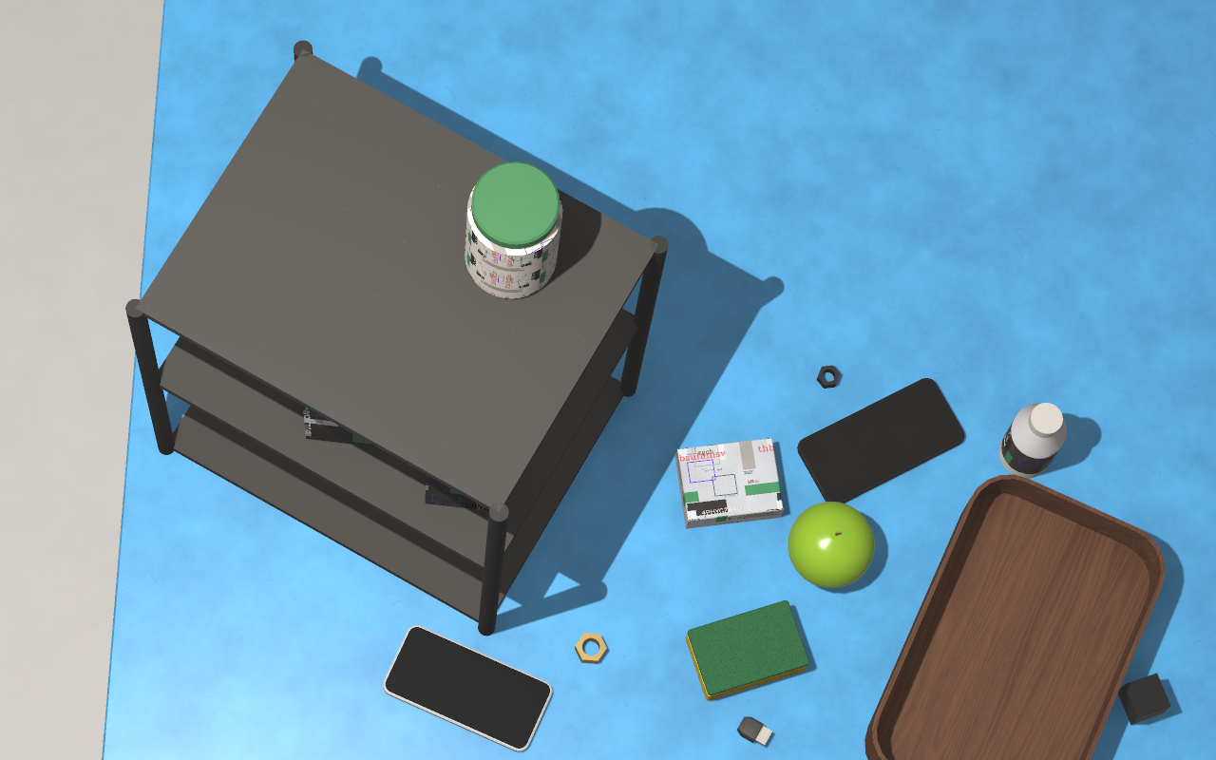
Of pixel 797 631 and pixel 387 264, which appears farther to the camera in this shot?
pixel 797 631

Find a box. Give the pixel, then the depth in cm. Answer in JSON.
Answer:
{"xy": [729, 483], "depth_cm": 323.3}

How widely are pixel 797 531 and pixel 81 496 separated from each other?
105.6 centimetres

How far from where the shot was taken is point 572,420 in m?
3.054

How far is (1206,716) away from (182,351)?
3.323 feet

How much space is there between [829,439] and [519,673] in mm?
374

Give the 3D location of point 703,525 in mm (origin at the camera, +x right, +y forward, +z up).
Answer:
(90, 3245, -138)

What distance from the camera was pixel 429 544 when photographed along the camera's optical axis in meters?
3.218

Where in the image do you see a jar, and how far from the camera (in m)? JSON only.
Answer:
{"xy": [513, 230], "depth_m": 2.751}

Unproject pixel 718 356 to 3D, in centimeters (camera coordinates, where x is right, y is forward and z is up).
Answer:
(10.6, 330.1, 2.2)

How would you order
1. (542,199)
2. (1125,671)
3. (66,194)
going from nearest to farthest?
(542,199)
(1125,671)
(66,194)

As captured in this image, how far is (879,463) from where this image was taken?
3270 millimetres

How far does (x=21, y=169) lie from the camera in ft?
13.201

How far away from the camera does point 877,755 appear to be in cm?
314.4

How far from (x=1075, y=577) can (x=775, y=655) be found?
30.3cm

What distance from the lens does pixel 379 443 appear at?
2830 mm

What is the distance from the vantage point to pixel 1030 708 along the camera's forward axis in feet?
10.538

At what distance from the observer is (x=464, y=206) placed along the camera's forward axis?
289.6 cm
